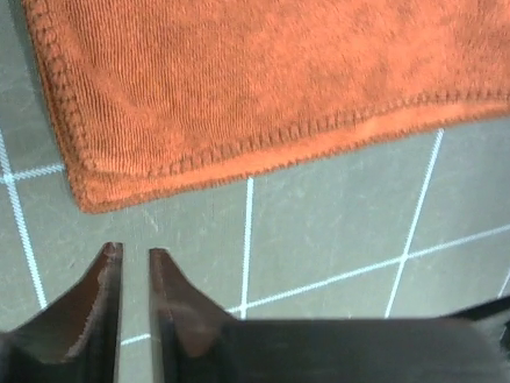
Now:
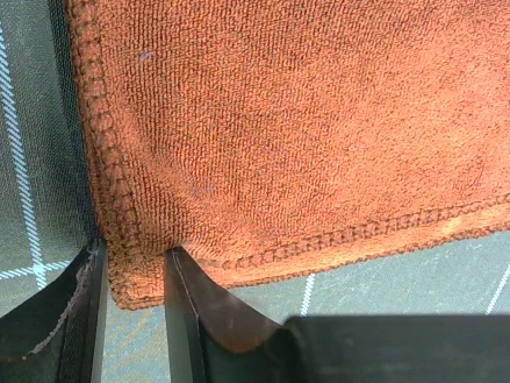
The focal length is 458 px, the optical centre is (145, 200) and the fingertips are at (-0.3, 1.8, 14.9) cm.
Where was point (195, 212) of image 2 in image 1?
[133, 115]
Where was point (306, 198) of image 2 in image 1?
[232, 103]
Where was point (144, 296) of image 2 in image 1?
[103, 200]
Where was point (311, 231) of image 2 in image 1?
[242, 133]
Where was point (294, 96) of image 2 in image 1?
[209, 9]
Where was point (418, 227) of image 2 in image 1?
[338, 129]
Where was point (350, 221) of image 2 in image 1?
[275, 124]
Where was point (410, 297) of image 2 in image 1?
[344, 201]
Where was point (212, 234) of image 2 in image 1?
[152, 137]
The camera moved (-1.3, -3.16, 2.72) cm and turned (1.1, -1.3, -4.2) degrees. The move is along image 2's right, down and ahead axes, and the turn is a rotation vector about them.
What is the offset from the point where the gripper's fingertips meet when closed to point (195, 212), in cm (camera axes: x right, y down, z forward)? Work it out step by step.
In image 1: (133, 115)
Lens distortion: small
Corrected for the turn = (133, 115) rotated by (-1.1, 1.3, 4.2) degrees = (149, 124)
Parallax in y = 124 - 212 = -88 px
Pixels from centre = 124 - 200 = -76 px
Depth = (focal length * move down - pixels from centre * move ahead) / parallax = (458 * (-3.16) - (-76) * 2.72) / (-88) = (-1447.28 - (-206.72)) / (-88) = -1240.56 / (-88) = 14.1 cm
Right of the camera = (x - centre x) * depth / focal length = (195 - 145) * 14.1 / 458 = 1.5 cm
Down from the camera = (y - centre y) * depth / focal length = (212 - 200) * 14.1 / 458 = 0.4 cm
From the fingertips = (right, down, depth) - fingertips = (1.5, 0.4, 14.1) - (-0.3, 1.8, 14.9) = (1.8, -1.4, -0.8) cm
Would the fingertips close on that exact spot? maybe
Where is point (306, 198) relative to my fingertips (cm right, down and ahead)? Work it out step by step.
In image 1: (232, 103)
Lens distortion: small
Corrected for the turn = (232, 103) rotated by (-1.1, 1.3, 4.2) degrees = (249, 119)
Parallax in y = 119 - 198 = -79 px
Pixels from centre = 119 - 200 = -81 px
Depth = (focal length * move down - pixels from centre * move ahead) / parallax = (458 * (-3.16) - (-81) * 2.72) / (-79) = (-1447.28 - (-220.32)) / (-79) = -1226.96 / (-79) = 15.5 cm
Right of the camera = (x - centre x) * depth / focal length = (306 - 145) * 15.5 / 458 = 5.4 cm
Down from the camera = (y - centre y) * depth / focal length = (198 - 200) * 15.5 / 458 = -0.1 cm
From the fingertips = (right, down, depth) - fingertips = (5.4, -0.1, 15.5) - (-0.3, 1.8, 14.9) = (5.7, -1.9, 0.6) cm
Would the fingertips close on that exact spot? no
